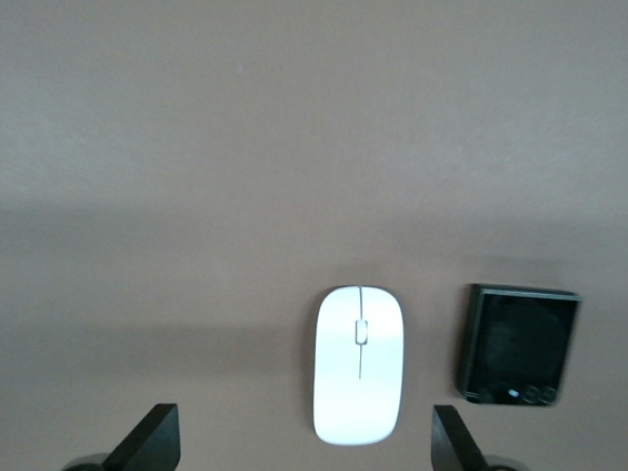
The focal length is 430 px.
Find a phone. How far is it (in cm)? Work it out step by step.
Position in the image: (517, 344)
Endpoints: (508, 404), (525, 289)
Size in the image = √((525 − 508)² + (404 − 289)²) = 116 px
Real size ≈ 8.1 cm
Distance = focal length × real size / size in the image = 430 × 8.1 / 116 = 30.0 cm
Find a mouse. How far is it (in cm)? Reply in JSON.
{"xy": [358, 363], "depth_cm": 27.1}
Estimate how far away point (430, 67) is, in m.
0.266
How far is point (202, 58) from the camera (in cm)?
25.3
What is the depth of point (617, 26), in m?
0.273
